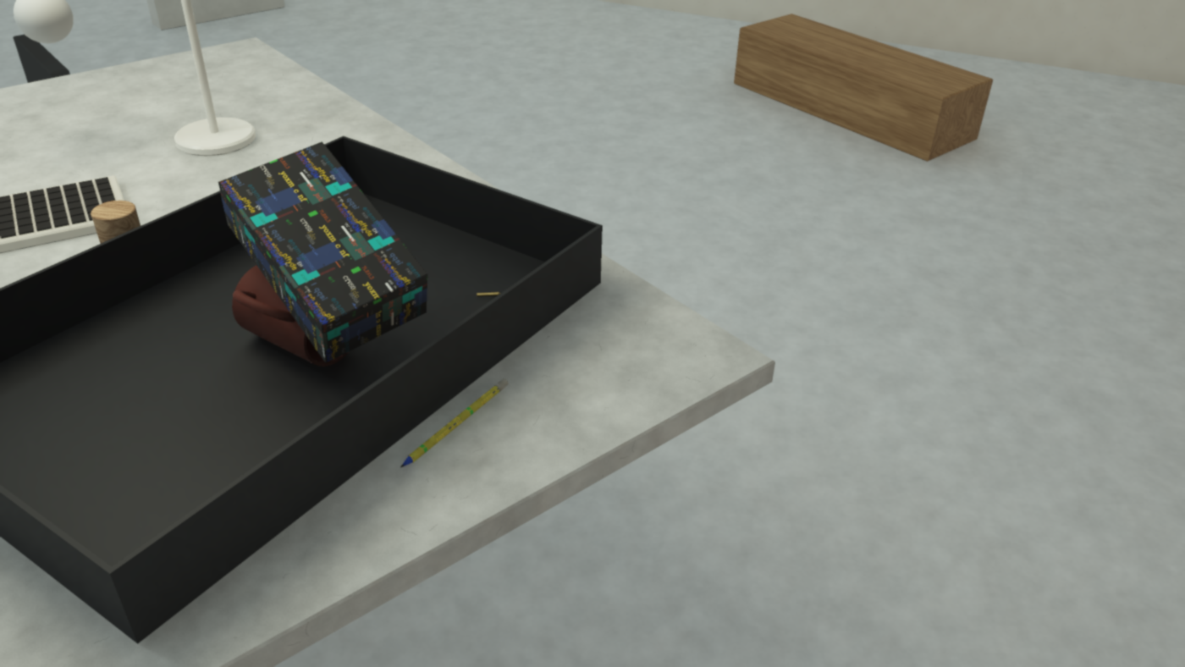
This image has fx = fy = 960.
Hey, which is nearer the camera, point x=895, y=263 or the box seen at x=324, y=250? box seen at x=324, y=250
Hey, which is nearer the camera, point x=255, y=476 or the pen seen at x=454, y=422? point x=255, y=476
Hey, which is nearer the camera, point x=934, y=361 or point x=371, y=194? point x=371, y=194
